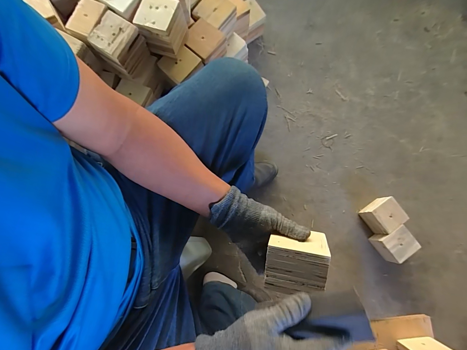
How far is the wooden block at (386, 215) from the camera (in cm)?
81.5
